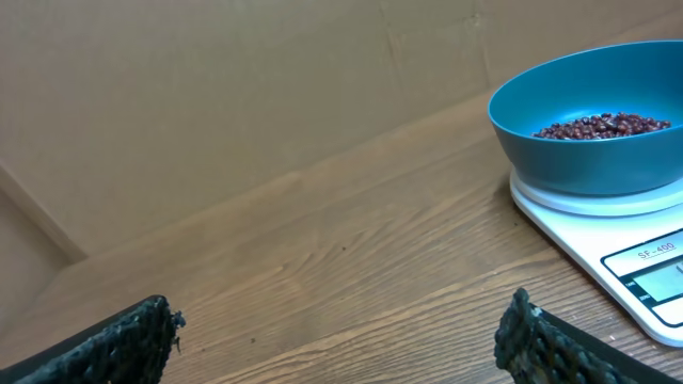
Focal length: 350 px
Give me the fingertip distance to the scale near <617, 233>. (in m) No need to be exact. Digits only.
0.26

what correction lines the end effector up with the bowl near <613, 79>? horizontal and vertical
(in m) No need to be exact. Digits only. Count left and up as positive.
[-0.25, +0.03]

How much farther forward along the gripper's axis is the bowl near <613, 79> than the fingertips? (in m) No need to be exact. Digits only.
0.27

